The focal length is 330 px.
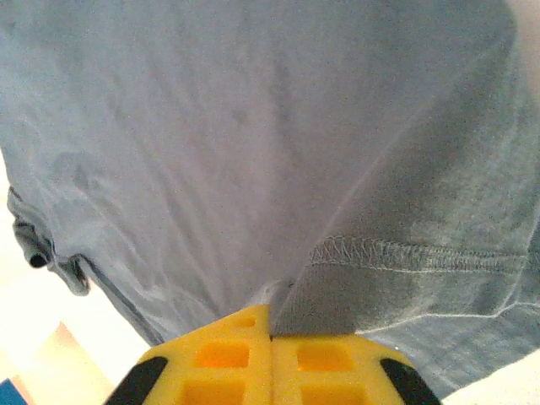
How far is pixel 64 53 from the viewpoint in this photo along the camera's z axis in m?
0.292

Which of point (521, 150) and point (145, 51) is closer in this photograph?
point (521, 150)

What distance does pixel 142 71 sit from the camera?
0.240 metres

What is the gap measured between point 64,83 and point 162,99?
0.144m

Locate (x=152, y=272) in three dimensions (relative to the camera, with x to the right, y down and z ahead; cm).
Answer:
(-12.8, 7.7, 36.4)

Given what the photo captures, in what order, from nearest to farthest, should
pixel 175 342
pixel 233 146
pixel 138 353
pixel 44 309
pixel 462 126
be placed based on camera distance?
pixel 175 342 → pixel 462 126 → pixel 233 146 → pixel 138 353 → pixel 44 309

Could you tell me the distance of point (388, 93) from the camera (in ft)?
0.487

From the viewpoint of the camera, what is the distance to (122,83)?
0.260 m

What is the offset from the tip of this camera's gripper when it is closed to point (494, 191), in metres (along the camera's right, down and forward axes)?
(0.083, -0.038, 0.029)

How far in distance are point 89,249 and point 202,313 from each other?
216 mm

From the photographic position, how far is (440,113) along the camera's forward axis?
0.392ft

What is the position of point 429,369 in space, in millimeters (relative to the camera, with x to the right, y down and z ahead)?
(98, 101, 200)

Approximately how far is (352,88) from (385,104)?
0.017m

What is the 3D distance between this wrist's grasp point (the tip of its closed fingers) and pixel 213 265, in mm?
203

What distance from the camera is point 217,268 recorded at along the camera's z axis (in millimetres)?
288

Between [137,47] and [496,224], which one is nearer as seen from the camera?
[496,224]

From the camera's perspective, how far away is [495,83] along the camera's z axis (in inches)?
4.71

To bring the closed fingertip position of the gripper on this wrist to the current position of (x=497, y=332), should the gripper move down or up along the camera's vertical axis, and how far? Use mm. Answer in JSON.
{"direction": "down", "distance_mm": 32}

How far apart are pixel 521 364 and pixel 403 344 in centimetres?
5.9

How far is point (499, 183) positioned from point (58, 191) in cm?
48.1

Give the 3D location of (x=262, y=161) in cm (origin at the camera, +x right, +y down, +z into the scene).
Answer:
(-0.3, -2.6, 20.8)

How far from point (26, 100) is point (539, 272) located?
483 millimetres

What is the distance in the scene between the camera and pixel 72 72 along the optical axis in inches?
11.67

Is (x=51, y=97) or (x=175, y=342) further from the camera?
(x=51, y=97)

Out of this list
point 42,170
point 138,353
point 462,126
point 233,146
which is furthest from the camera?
point 138,353

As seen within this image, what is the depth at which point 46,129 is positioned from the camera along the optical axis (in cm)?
37.8

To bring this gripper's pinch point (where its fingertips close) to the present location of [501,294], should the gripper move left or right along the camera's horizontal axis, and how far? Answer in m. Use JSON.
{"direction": "right", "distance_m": 0.094}
